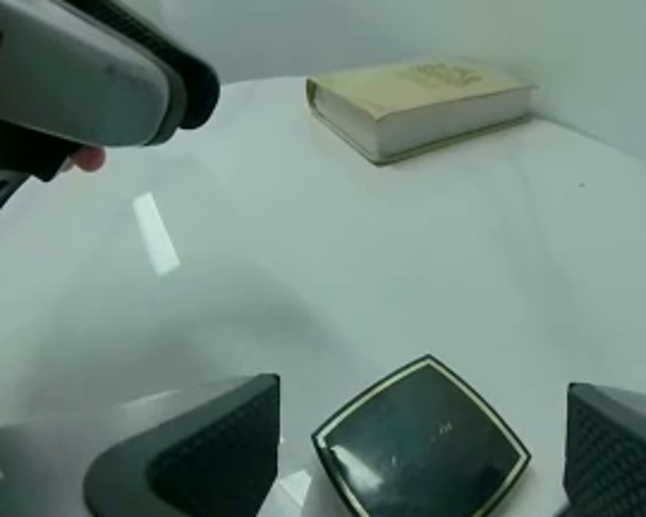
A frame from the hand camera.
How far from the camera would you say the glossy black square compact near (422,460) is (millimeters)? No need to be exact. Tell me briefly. Roughly 127 mm from the viewpoint.
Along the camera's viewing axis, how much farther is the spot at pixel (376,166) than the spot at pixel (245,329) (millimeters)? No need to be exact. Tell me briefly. Looks like 106 mm.
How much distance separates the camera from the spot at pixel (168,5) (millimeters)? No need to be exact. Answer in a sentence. The depth is 1939 mm.
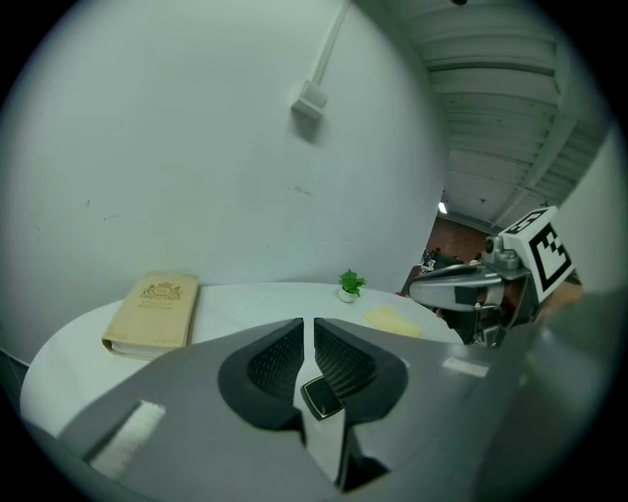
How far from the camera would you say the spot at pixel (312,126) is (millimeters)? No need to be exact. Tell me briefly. Roughly 373 mm from the viewpoint.
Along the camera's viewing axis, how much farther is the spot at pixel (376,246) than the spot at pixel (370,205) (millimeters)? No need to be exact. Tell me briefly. Looks like 168 mm.
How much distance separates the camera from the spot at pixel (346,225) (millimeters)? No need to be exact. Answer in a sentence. The depth is 614 mm.
